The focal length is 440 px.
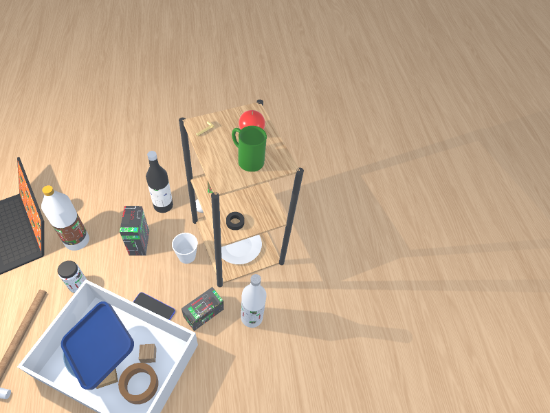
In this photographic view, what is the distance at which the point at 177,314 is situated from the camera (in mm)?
1476

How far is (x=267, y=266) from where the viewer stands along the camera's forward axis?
1596 millimetres

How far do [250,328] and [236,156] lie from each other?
61.6cm

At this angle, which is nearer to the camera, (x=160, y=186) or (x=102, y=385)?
(x=102, y=385)

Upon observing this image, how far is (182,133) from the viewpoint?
4.199 feet

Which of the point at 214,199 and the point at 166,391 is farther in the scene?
the point at 166,391

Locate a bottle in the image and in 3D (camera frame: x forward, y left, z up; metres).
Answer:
[253, 303], at (1.310, 0.065, -0.290)

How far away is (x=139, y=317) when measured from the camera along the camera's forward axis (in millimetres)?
1442

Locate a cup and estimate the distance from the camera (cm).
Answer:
[185,246], 160.4 cm

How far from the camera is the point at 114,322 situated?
4.234 ft

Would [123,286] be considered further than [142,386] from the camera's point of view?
Yes

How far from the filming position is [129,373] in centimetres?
131.6

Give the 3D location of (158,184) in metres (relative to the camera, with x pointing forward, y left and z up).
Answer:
(1.552, 0.415, 0.080)

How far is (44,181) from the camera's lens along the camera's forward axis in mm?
1739

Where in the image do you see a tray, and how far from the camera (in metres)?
(97,345), 1.272 metres

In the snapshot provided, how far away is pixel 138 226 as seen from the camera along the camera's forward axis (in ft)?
4.806

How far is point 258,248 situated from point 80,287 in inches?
24.09

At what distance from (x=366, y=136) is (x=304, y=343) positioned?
1022mm

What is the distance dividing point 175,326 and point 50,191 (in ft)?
1.868

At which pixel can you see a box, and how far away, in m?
(203,308), 1.415 m

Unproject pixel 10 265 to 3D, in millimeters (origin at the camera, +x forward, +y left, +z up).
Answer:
(1514, 919, -204)
